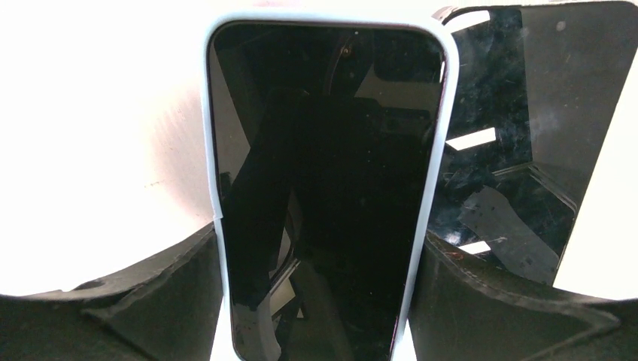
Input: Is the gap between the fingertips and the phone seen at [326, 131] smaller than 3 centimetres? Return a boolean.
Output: false
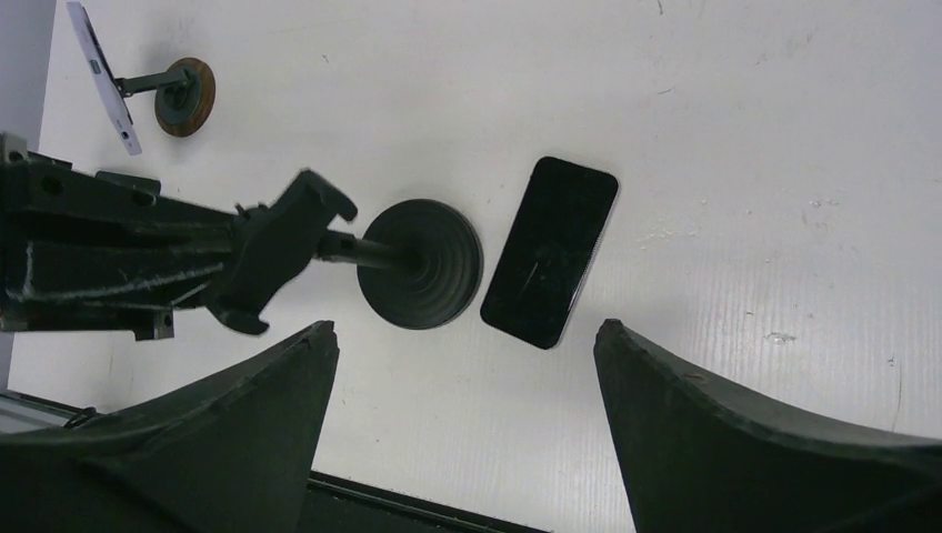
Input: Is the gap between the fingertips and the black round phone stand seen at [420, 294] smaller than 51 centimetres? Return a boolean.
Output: true
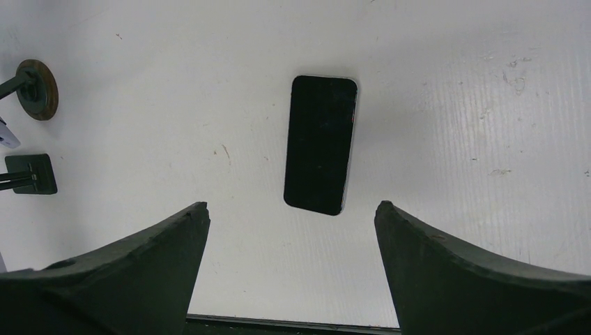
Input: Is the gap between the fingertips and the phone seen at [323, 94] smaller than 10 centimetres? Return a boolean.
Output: false
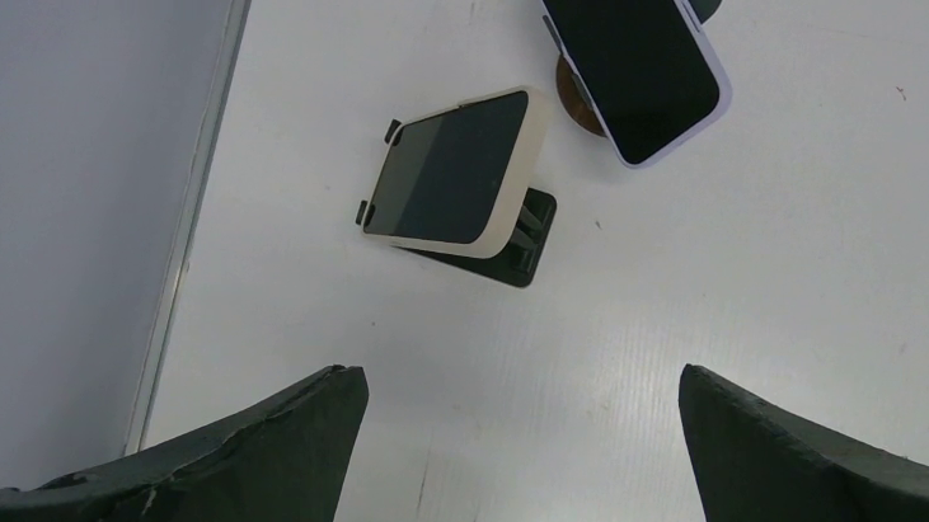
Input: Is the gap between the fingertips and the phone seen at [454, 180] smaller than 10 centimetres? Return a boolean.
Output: false
